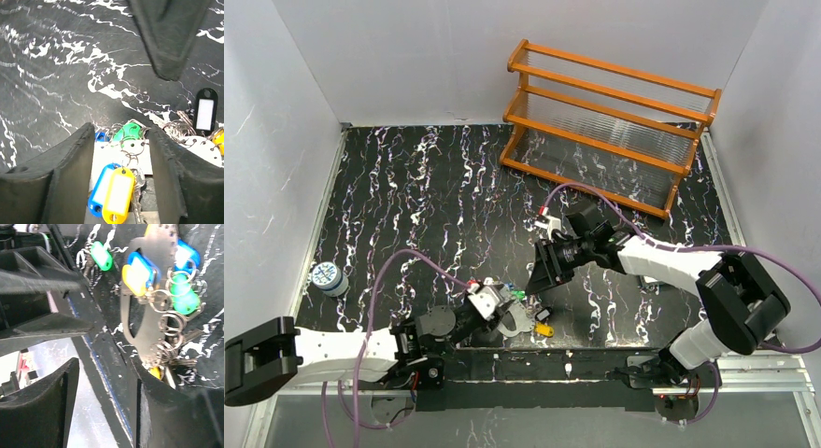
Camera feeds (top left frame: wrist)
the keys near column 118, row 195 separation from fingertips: 7.8cm.
